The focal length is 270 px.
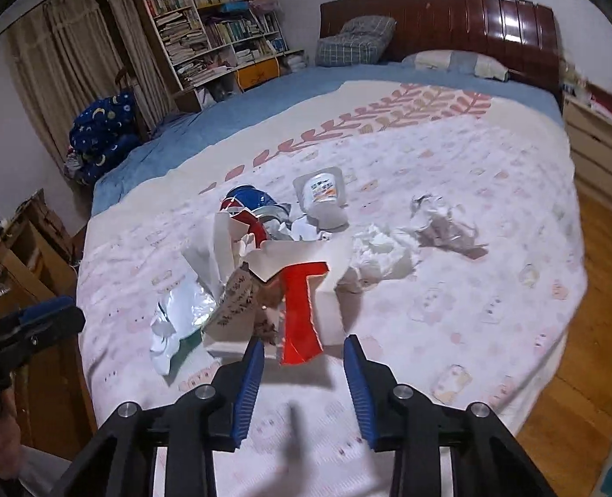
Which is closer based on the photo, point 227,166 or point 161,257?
point 161,257

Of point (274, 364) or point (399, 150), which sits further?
point (399, 150)

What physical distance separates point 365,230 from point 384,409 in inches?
8.39

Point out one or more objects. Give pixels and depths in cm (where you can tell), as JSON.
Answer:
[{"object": "torn red-and-white carton", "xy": [300, 313], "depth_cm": 16.1}, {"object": "small plastic cup", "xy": [324, 190], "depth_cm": 30.3}, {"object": "nightstand", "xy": [597, 152]}]

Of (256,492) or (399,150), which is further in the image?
(399,150)

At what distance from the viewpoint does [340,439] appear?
0.13 meters

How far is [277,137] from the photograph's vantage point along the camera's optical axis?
628 mm

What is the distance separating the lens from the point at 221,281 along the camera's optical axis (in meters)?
0.19

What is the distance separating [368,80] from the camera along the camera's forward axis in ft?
3.11

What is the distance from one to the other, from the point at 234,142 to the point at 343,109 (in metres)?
0.33

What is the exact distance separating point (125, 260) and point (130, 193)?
14.98 inches

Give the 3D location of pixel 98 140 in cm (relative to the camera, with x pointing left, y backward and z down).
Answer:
(121.5, -113.2, -68.7)

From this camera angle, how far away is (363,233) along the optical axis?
0.26 meters

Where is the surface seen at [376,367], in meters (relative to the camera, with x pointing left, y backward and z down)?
(-0.026, -0.089, 0.044)

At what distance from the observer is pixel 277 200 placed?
1.335ft

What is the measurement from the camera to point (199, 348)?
0.19 m

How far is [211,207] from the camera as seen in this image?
1.412 feet

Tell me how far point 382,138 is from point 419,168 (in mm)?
145
